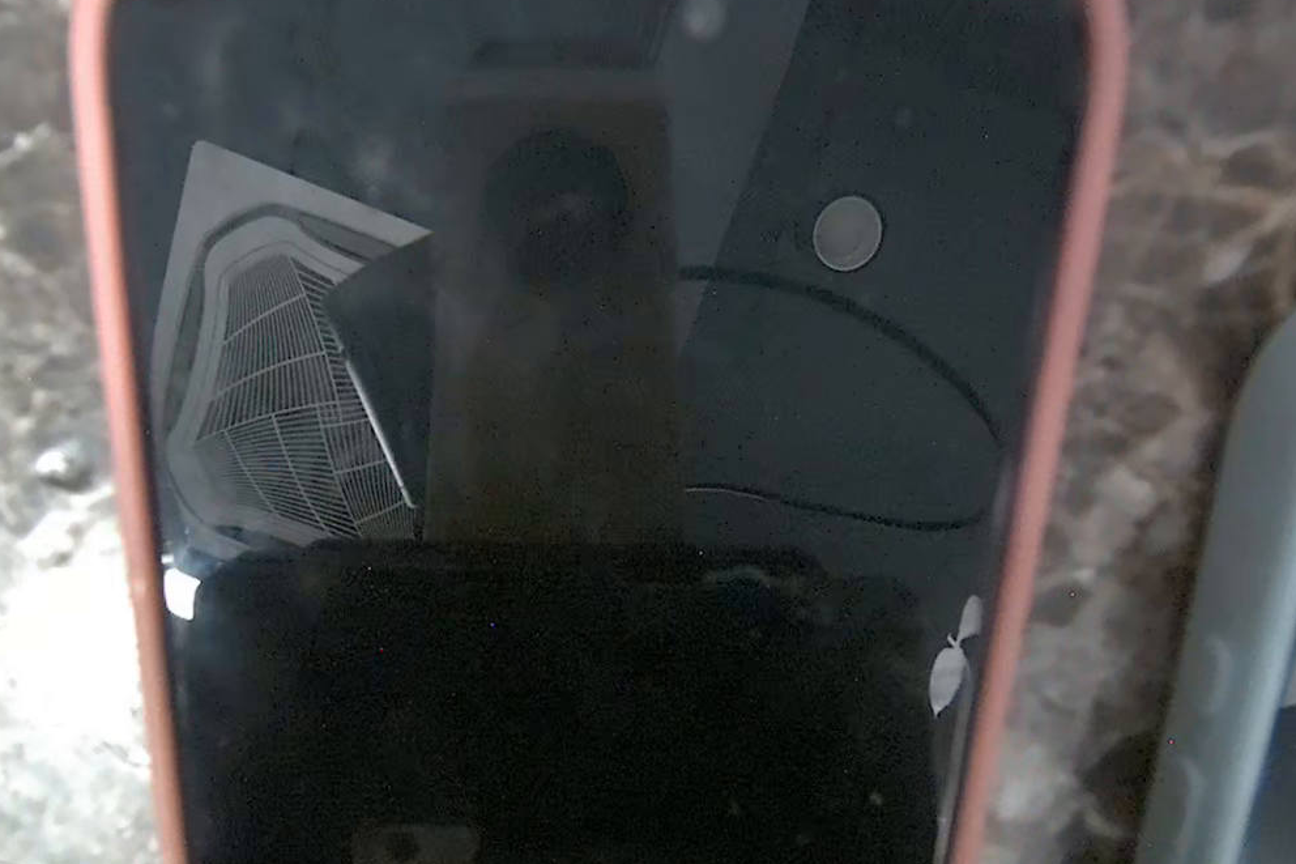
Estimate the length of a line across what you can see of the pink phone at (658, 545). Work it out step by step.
Physical size: about 8.0 cm
Opposite edges: (126, 545), (1037, 545)
Size in pixels = 1037 - 126 = 911 px
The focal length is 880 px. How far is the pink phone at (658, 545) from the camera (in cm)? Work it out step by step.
Distance = focal length * physical size / size in pixels = 880 * 8.0 / 911 = 7.7 cm
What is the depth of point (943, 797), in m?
0.08
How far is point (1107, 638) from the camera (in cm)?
8.6
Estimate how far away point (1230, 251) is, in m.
0.08
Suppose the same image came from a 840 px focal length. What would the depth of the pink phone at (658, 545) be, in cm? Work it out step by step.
Distance = focal length * physical size / size in pixels = 840 * 8.0 / 911 = 7.4 cm
